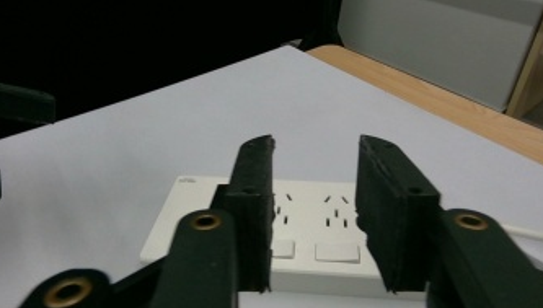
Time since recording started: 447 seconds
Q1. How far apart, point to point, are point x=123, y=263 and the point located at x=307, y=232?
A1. 0.142 meters

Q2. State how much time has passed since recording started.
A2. 447 seconds

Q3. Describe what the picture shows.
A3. Two dark gripper fingers are held over a white panel with power sockets and switches, lying on a white surface.

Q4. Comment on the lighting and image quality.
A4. The white surface is evenly lit while the background at the upper left is very dark, and the image is slightly soft.

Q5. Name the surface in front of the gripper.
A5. A white-covered tabletop with a wooden edge

